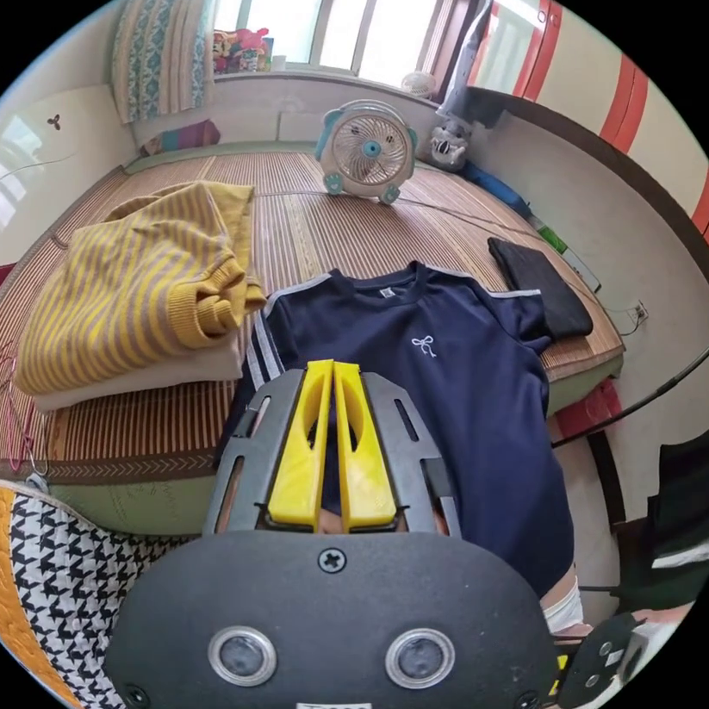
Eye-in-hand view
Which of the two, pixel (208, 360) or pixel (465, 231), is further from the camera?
pixel (465, 231)
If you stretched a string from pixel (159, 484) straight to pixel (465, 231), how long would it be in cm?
91.1
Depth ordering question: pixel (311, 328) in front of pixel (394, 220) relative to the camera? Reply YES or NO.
YES.
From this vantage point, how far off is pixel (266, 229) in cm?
44.3
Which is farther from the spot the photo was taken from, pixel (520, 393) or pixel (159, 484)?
pixel (520, 393)
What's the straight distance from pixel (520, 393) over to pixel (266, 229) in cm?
56.2
